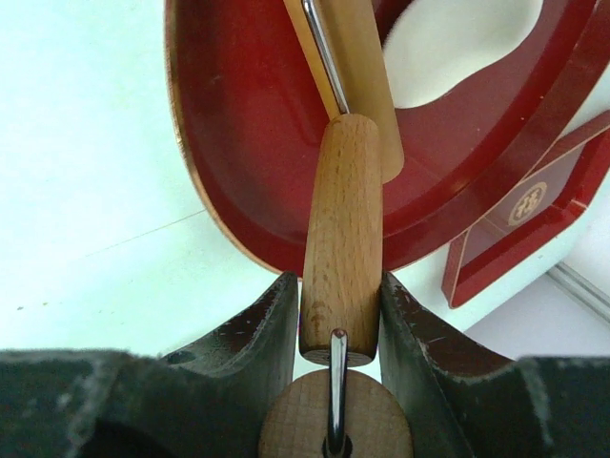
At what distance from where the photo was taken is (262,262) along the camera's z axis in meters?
0.205

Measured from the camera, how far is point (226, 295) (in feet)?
0.827

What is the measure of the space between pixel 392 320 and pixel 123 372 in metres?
0.071

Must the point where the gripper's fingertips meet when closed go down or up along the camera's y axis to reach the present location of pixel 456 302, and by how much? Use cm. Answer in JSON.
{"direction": "down", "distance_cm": 6.3}

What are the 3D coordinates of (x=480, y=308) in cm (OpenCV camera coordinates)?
(25.6, 11.6, 57.6)

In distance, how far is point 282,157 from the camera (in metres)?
0.204

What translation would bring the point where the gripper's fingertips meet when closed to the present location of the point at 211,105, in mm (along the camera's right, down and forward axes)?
(-48, -67, 17)

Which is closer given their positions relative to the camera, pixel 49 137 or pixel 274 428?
pixel 274 428

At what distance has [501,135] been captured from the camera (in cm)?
30.2

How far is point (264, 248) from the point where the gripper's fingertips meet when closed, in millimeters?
73

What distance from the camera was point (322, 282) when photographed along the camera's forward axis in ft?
0.395

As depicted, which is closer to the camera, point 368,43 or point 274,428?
point 274,428

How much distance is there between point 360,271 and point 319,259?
0.013 m

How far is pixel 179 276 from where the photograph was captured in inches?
8.72

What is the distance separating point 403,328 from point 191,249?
0.486 feet

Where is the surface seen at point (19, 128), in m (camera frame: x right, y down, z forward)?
(-0.094, -0.033, 0.142)

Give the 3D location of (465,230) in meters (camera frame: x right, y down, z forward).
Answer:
(0.123, 0.001, 0.305)

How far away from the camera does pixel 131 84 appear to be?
0.150 meters

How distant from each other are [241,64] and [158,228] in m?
0.084

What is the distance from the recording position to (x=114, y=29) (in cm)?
13.7

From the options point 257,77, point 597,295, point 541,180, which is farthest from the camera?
point 597,295

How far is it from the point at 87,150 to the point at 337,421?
0.133 m

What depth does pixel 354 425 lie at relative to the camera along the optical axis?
84mm

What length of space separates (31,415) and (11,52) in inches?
5.25

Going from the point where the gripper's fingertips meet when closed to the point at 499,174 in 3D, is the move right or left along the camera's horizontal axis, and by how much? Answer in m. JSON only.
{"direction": "right", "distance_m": 0.142}

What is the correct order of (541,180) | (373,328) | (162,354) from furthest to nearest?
(541,180) > (162,354) > (373,328)

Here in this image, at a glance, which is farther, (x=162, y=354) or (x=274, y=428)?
(x=162, y=354)
